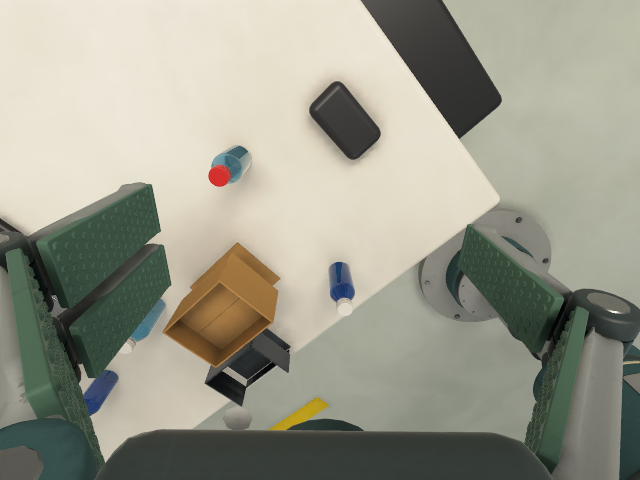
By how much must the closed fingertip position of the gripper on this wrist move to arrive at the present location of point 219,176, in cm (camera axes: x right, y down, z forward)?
(-11.5, -7.5, 19.8)

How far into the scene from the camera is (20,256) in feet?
0.30

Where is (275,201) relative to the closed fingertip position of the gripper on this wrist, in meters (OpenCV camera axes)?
(-0.067, -0.062, 0.328)

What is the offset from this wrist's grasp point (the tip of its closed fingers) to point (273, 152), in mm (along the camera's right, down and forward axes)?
(-66, -130, 296)

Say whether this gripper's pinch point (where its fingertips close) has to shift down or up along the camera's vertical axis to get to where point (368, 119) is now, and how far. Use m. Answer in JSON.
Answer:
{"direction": "up", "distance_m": 0.165}

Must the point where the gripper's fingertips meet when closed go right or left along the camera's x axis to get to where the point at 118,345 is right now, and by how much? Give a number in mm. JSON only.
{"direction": "left", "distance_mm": 83}

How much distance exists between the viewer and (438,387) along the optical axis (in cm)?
176.7

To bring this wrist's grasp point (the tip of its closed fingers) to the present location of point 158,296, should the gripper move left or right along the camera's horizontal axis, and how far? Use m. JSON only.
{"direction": "left", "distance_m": 0.083}

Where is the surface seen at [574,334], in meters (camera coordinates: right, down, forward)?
(0.076, 0.028, 0.095)

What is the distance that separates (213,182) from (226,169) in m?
0.02

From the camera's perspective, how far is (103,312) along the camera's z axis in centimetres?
12.6

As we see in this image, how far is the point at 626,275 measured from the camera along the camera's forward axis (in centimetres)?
147.4

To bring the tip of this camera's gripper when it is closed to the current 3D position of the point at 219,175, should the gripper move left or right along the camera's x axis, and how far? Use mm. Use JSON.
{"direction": "left", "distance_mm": 115}

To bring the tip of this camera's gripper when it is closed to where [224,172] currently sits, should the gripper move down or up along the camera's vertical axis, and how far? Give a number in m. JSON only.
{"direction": "up", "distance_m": 0.080}

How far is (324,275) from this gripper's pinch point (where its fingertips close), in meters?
0.40

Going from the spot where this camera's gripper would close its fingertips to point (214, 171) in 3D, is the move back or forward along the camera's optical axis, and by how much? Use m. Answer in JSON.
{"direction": "forward", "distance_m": 0.196}

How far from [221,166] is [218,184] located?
0.070ft

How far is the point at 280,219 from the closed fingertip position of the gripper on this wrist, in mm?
349

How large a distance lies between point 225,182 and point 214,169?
0.062 ft

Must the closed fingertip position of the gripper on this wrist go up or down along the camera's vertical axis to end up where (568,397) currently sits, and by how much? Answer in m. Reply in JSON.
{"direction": "down", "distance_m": 0.036}
